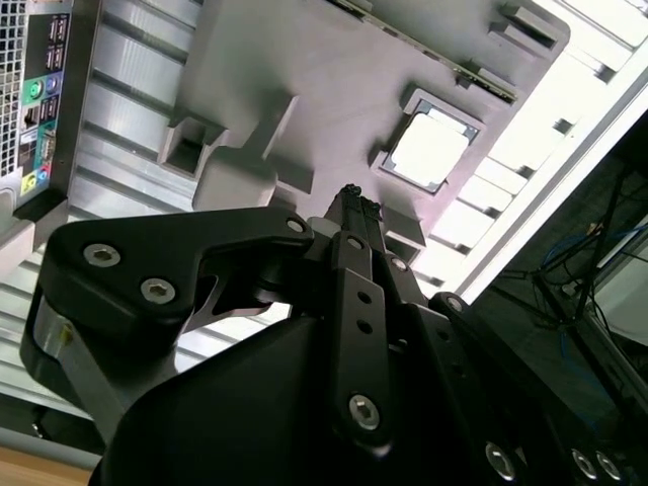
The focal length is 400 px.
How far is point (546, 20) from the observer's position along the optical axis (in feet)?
0.75

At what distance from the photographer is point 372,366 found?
0.07 metres

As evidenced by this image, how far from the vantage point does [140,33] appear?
266mm

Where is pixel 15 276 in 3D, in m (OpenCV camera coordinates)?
(-0.293, 0.034, 0.379)

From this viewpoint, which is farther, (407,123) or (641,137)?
(641,137)

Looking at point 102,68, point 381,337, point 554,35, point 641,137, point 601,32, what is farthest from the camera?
point 641,137

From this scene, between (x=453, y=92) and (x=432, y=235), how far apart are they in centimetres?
11.8

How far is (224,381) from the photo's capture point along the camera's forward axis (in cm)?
6.5

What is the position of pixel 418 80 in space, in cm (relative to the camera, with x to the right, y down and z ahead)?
(6.5, -10.8, 26.8)

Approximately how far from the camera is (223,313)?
0.335 ft

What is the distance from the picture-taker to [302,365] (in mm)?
75

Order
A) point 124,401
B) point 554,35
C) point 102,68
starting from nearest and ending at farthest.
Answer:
point 124,401, point 554,35, point 102,68

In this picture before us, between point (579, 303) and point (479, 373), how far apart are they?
1.14 meters

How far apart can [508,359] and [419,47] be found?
0.685ft

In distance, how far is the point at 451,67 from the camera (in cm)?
25.8

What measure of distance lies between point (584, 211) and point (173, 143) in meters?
1.32

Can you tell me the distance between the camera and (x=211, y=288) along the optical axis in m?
0.10

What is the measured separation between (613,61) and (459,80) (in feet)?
0.34

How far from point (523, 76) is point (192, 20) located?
22.1 cm

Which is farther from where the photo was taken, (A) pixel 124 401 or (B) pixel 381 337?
(B) pixel 381 337

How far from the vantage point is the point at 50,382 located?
0.08 meters

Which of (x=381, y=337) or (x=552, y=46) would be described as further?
(x=552, y=46)

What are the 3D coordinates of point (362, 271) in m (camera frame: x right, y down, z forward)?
(0.011, 0.008, 0.107)
